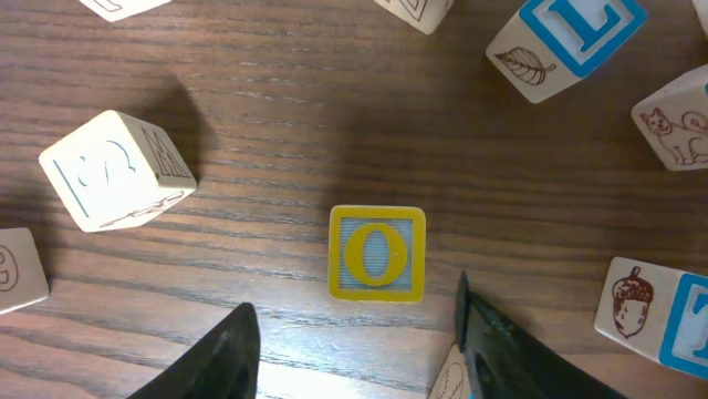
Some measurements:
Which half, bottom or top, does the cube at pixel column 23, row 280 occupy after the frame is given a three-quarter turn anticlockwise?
top

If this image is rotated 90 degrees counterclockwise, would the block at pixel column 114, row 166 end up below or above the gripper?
below

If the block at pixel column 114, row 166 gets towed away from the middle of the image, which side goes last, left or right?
right

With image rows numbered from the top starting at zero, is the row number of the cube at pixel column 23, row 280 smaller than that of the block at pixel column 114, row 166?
no

